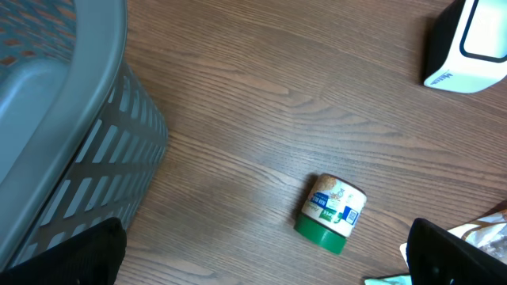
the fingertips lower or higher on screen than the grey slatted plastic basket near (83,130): lower
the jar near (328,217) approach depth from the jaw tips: 16.6 cm
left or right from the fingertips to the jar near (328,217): right
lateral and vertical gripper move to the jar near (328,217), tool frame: right: 8.8 cm, down: 14.2 cm
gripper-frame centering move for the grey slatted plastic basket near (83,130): left: 6.5 cm, up: 3.3 cm
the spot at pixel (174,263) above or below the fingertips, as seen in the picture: below
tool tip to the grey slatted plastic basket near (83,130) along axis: 2.0 cm
